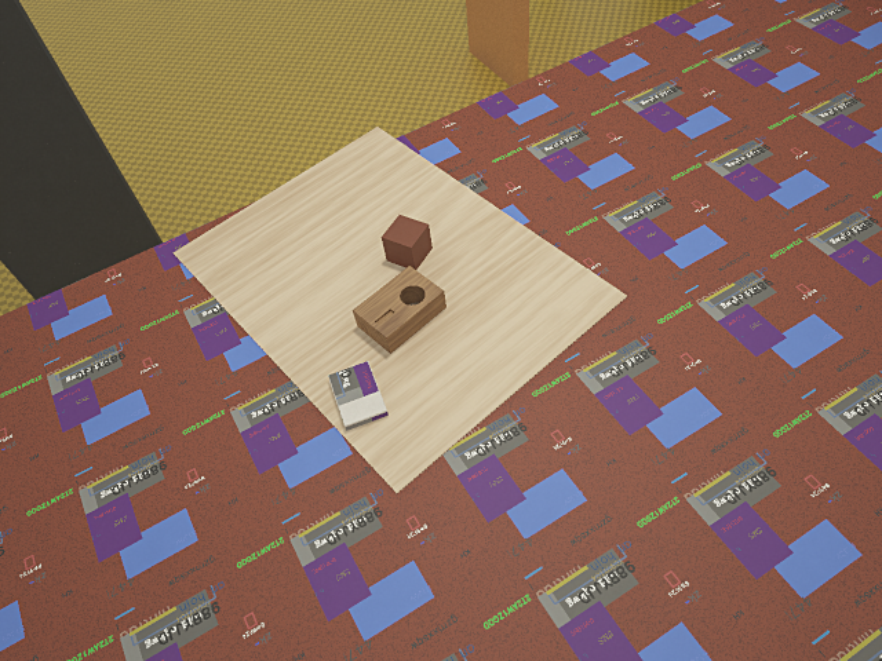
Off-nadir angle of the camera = 37°
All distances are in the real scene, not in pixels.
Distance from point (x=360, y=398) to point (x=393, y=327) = 8.4 cm
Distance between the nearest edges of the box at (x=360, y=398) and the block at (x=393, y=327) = 2.6 cm
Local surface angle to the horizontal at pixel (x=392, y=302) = 1°
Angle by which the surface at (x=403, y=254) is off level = 90°
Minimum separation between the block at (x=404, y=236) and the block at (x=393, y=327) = 1.7 cm
